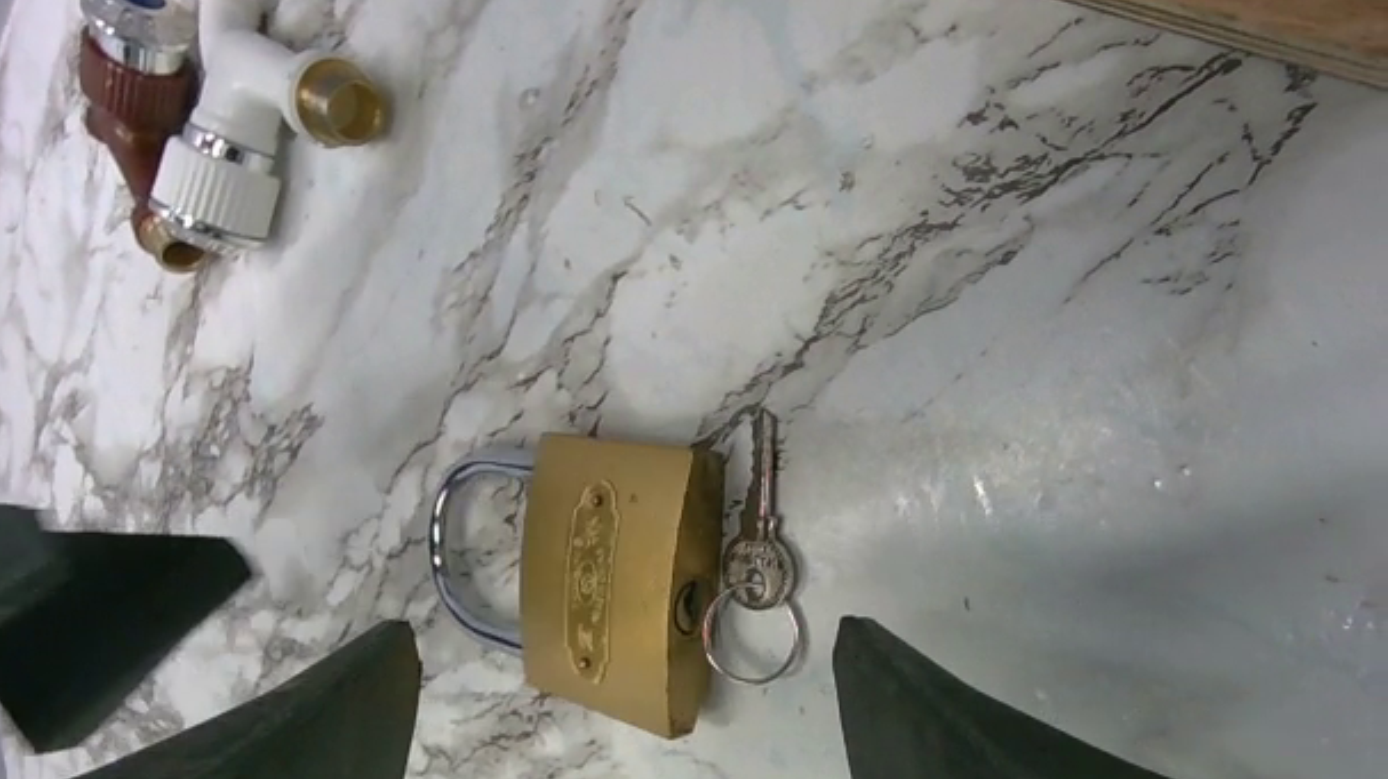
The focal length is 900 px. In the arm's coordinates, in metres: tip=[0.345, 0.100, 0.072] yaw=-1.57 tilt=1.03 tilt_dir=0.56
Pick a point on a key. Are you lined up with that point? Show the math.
Key: pixel (760, 569)
Where the gripper would land if lowered vertically: (818, 600)
Gap right in the picture: about -0.014 m
Gap up in the picture: about 0.006 m
Picture right, in the arm's axes = (cos(yaw), sin(yaw)) = (cos(-1.57), sin(-1.57)) = (0.001, -1.000)
Picture up, in the arm's axes = (-sin(yaw), cos(yaw)) = (1.000, 0.001)
Move = gap right * picture right + gap up * picture up = -0.014 * (0.001, -1.000) + 0.006 * (1.000, 0.001) = (0.006, 0.014) m
Target = tip + move = (0.345, 0.100) + (0.006, 0.014) = (0.351, 0.114) m
Distance to move = sqrt(0.006^2 + 0.014^2) = 0.015 m
Lined up (within 0.02 m)? 0.015 < 0.02, so yes
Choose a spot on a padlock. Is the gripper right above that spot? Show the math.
Padlock: pixel (623, 517)
Where the gripper would land if lowered vertically: (818, 600)
Gap right in the picture: about -0.041 m
Gap up in the picture: about 0.018 m
Picture right, in the arm's axes = (cos(yaw), sin(yaw)) = (cos(-1.57), sin(-1.57)) = (0.001, -1.000)
Picture up, in the arm's axes = (-sin(yaw), cos(yaw)) = (1.000, 0.001)
Move = gap right * picture right + gap up * picture up = -0.041 * (0.001, -1.000) + 0.018 * (1.000, 0.001) = (0.018, 0.041) m
Target = tip + move = (0.345, 0.100) + (0.018, 0.041) = (0.363, 0.141) m
Distance to move = sqrt(0.018^2 + 0.041^2) = 0.045 m
Lined up (within 0.02 m)? 0.045 >= 0.02, so no
